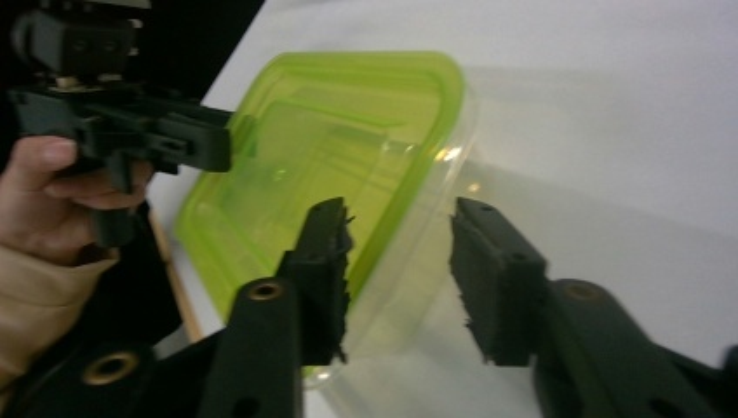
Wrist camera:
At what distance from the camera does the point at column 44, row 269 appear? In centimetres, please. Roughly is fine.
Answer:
27 cm
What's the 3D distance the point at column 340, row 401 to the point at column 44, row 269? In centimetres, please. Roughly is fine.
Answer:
25 cm
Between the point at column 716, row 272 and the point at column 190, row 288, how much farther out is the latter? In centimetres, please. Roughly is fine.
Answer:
19 cm
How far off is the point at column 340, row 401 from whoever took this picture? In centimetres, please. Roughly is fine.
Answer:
15 cm
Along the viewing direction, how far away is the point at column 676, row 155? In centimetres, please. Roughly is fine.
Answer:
11 cm
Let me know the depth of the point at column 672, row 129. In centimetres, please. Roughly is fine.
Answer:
11 cm
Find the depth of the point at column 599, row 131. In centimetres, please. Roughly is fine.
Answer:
12 cm
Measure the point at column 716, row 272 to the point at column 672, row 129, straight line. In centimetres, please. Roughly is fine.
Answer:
4 cm
